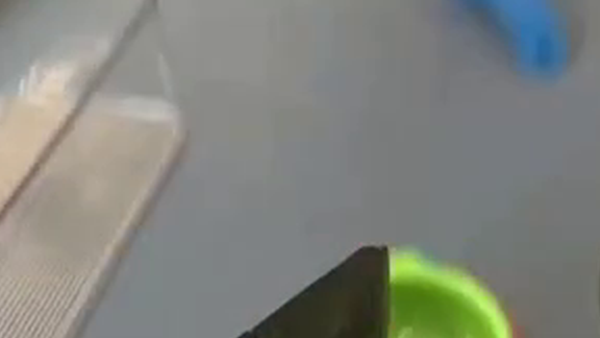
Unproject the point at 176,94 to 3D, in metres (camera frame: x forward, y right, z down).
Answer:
(0.432, -0.072, -0.045)

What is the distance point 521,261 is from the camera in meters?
0.326

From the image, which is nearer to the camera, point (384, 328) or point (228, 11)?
point (384, 328)

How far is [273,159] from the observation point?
39.2 centimetres

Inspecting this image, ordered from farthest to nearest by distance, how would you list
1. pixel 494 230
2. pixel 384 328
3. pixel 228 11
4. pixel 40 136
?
pixel 228 11
pixel 40 136
pixel 494 230
pixel 384 328

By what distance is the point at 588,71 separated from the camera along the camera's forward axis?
15.39 inches

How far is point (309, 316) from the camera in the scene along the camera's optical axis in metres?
0.081

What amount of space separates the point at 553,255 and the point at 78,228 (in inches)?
9.79

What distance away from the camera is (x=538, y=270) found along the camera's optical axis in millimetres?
321

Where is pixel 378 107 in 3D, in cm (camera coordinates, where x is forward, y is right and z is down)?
(40.1, 4.7, -3.7)

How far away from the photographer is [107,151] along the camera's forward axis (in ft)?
1.357

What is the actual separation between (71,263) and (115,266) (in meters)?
0.022

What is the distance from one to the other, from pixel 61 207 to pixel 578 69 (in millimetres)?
308

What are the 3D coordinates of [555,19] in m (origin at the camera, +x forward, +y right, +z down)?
(0.401, 0.159, -0.094)

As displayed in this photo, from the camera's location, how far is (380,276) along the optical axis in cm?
9.5

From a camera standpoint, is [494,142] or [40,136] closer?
[494,142]

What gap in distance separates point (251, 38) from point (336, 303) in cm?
38.6

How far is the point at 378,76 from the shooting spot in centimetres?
41.6

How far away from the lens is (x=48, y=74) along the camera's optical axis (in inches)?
18.01

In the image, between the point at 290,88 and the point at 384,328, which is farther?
the point at 290,88

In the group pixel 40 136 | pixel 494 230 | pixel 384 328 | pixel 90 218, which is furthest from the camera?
pixel 40 136

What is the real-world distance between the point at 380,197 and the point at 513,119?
0.093 metres

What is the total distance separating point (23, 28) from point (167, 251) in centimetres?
21.3
